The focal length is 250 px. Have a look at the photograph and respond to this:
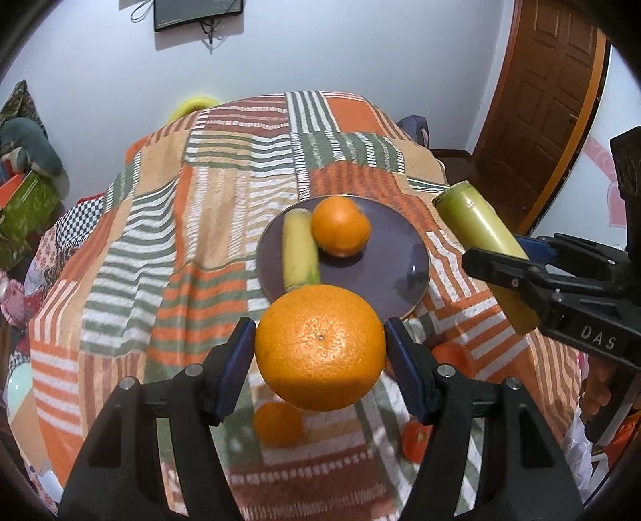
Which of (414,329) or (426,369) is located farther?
(414,329)

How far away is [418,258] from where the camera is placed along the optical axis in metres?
0.265

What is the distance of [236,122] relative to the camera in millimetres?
424

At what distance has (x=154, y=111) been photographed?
821 millimetres

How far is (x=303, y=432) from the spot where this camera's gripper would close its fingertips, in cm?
10.7

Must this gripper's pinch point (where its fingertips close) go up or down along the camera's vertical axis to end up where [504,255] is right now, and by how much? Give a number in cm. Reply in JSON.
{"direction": "up", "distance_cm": 3.6}

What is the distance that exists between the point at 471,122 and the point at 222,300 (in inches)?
89.52

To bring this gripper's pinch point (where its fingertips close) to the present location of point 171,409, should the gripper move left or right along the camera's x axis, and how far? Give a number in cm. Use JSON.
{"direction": "left", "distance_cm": 4.4}

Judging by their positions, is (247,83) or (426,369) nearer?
(426,369)

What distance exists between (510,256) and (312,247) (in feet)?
0.600

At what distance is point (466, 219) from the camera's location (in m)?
0.133

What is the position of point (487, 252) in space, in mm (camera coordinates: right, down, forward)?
(95, -4, 118)

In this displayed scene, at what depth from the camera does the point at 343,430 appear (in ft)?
0.531

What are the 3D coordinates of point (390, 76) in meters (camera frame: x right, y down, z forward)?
(0.403, -1.068, 1.119)

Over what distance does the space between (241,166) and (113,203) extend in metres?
0.266

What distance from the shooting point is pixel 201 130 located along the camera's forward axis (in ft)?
1.239

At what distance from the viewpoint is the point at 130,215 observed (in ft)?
1.022

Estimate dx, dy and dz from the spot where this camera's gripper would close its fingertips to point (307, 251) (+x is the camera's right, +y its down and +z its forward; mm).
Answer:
(-14, -42, 114)

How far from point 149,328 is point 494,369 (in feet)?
1.150

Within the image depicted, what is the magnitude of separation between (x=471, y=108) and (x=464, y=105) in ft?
0.380

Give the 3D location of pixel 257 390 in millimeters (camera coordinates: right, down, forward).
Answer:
(-55, 113, 185)

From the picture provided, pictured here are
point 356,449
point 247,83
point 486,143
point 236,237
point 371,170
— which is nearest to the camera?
point 356,449

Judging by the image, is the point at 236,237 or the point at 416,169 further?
the point at 416,169

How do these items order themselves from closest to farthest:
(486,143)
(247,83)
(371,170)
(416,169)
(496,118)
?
1. (371,170)
2. (416,169)
3. (247,83)
4. (496,118)
5. (486,143)

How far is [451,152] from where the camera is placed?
1.792 meters

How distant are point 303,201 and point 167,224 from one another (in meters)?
0.200

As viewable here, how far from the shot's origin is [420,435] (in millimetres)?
139
